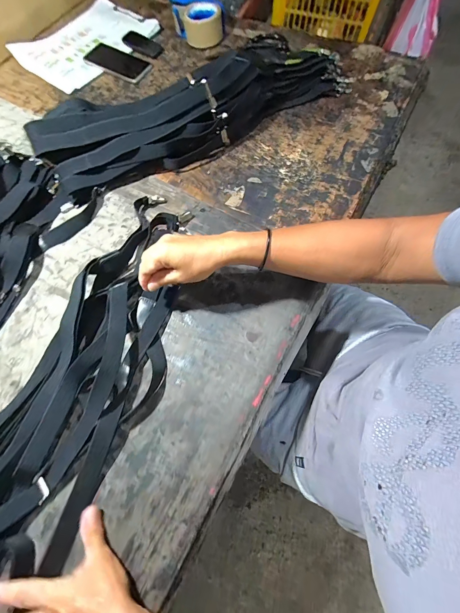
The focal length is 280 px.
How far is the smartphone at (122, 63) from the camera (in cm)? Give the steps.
Edges: (90, 50), (145, 75)
Actual span parallel to the image plane ≈ 14.9 cm
Apparent span = √((145 - 90)² + (75 - 50)²) = 60 px
Depth = focal length × actual span / apparent span = 280 × 14.9 / 60 = 69.5 cm
